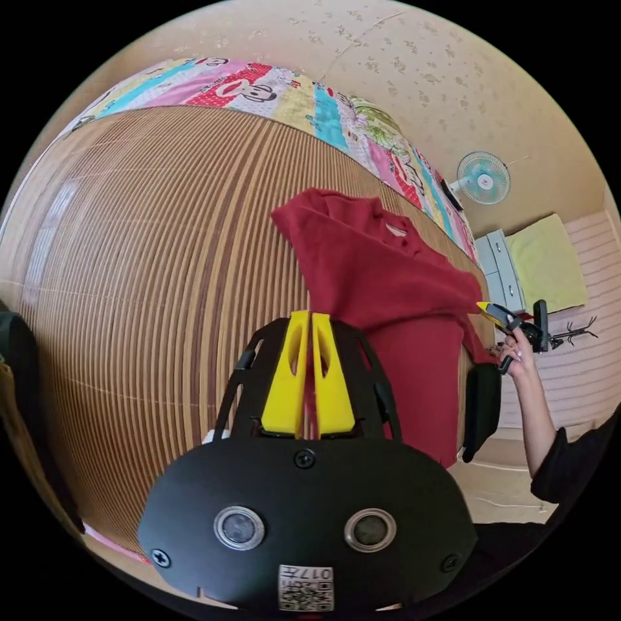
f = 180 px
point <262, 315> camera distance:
23 centimeters
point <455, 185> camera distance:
99 centimeters
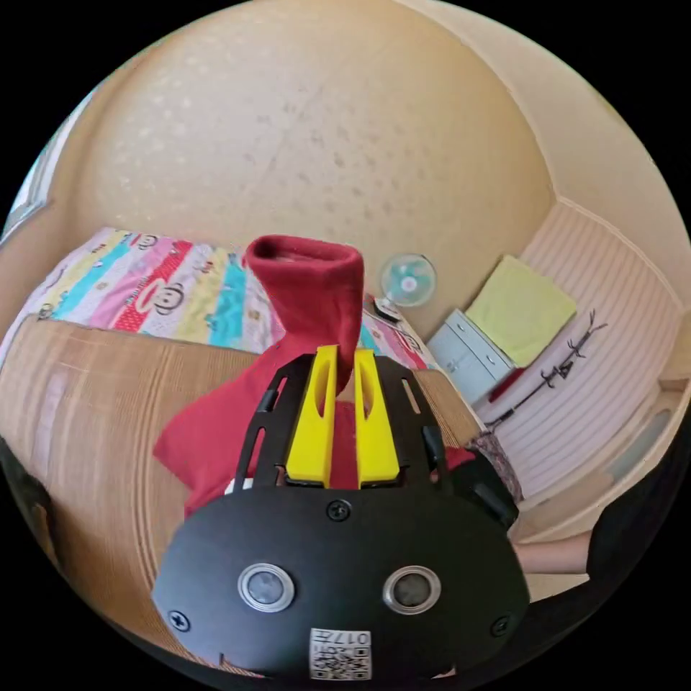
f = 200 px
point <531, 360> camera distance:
181 centimeters
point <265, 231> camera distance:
120 centimeters
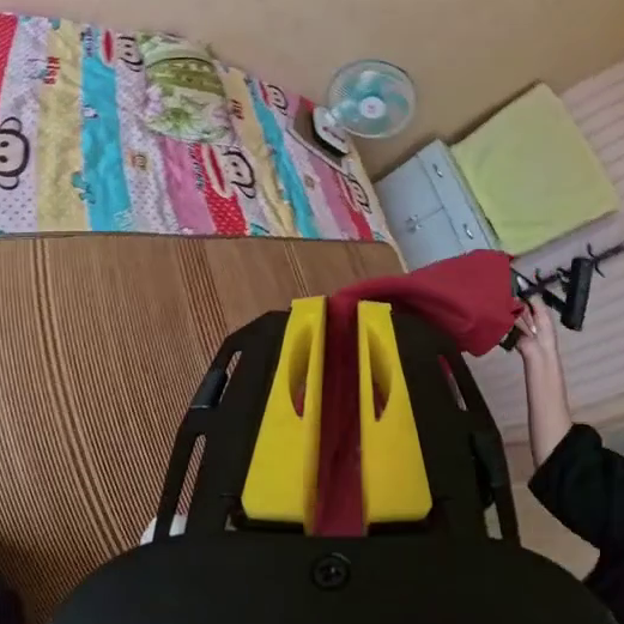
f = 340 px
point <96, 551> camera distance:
53 centimeters
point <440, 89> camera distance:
190 centimeters
